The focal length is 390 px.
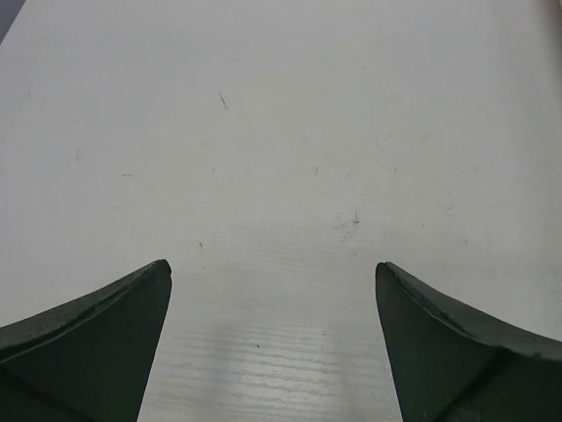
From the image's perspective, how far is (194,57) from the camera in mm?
310

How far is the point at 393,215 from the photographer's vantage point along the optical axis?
23.5cm

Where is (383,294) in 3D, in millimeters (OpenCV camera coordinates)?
(37, 30, 137)

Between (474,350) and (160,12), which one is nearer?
(474,350)

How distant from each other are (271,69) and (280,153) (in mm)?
83

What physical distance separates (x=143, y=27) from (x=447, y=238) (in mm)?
293

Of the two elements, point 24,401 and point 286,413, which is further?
point 286,413

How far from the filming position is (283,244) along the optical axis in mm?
227

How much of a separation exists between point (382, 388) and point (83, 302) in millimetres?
148

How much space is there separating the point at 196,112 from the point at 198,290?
0.13 meters

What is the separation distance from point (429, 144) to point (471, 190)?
0.04m

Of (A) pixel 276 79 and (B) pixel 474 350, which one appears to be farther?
(A) pixel 276 79

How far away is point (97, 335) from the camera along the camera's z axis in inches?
3.63

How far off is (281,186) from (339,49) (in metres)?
0.14

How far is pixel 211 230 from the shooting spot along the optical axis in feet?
0.77

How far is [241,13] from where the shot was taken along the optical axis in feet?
1.11

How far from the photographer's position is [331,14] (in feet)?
1.10

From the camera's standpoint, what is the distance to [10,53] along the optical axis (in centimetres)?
31.7

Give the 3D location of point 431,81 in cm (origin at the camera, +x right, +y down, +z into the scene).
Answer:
(11.3, -9.7, 29.1)

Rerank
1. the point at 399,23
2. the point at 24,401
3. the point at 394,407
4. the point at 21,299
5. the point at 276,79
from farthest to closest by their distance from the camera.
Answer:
the point at 399,23
the point at 276,79
the point at 21,299
the point at 394,407
the point at 24,401

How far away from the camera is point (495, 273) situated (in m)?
0.21

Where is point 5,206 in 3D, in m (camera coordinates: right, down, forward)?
(-0.175, -0.003, 0.245)

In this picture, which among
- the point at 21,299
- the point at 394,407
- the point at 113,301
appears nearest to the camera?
the point at 113,301
